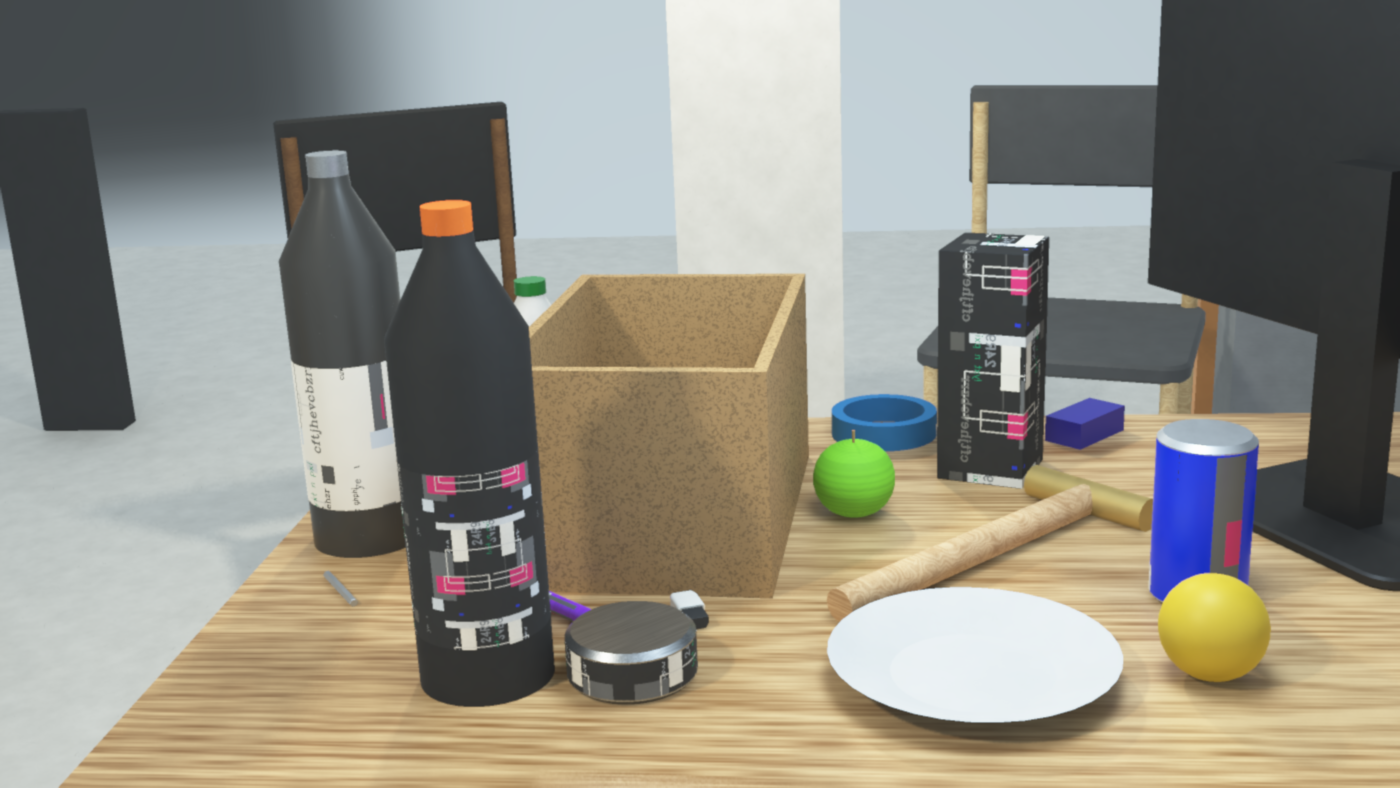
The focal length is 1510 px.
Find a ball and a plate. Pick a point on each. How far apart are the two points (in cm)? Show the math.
Ball: pixel (1214, 627), depth ≈ 90.8 cm
Plate: pixel (975, 654), depth ≈ 98.0 cm
Offset in the image plane ≈ 13.4 cm
Depth offset = 98.0 - 90.8 = 7.2 cm
Total distance = sqrt(offset in the image plane^2 + depth offset^2) = sqrt(13.4^2 + 7.2^2) = 15.2 cm
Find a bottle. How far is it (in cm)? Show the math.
Pixel: (469, 473)
Edge pixels: (442, 201), (495, 705)
Apparent size = sqrt((495 - 442)^2 + (705 - 201)^2) = 507 px
Actual size ≈ 31.6 cm
Depth = focal length * actual size / apparent size = 1510 * 31.6 / 507 = 94.1 cm
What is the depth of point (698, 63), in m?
2.690
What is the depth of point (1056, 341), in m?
2.518
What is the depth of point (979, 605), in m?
1.026
